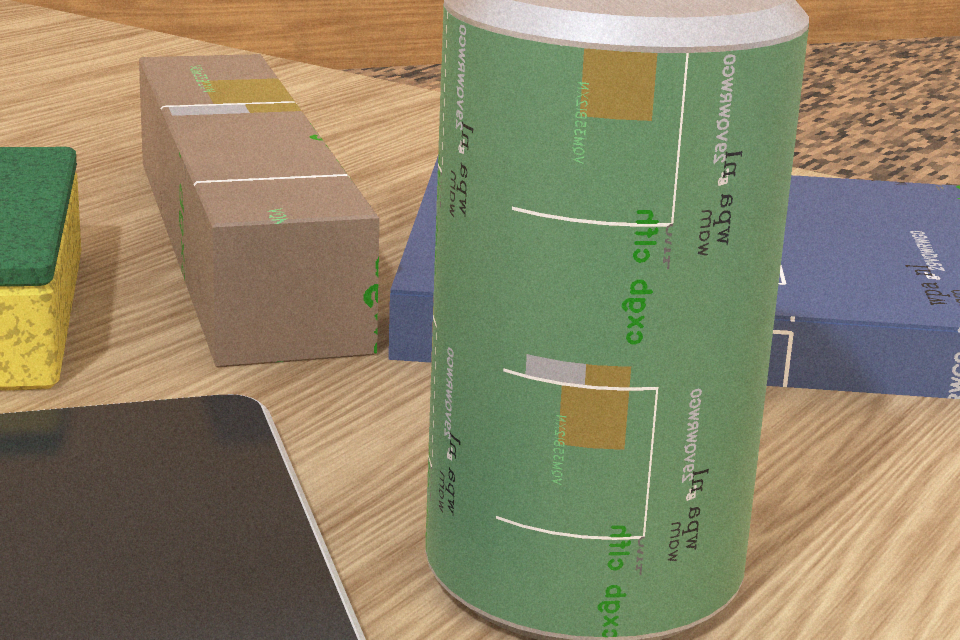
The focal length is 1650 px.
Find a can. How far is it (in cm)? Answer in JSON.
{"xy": [605, 304], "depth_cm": 28.6}
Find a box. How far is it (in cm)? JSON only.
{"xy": [258, 213], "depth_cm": 42.4}
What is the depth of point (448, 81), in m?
0.295
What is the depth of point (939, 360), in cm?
42.8
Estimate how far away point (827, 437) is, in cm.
40.7
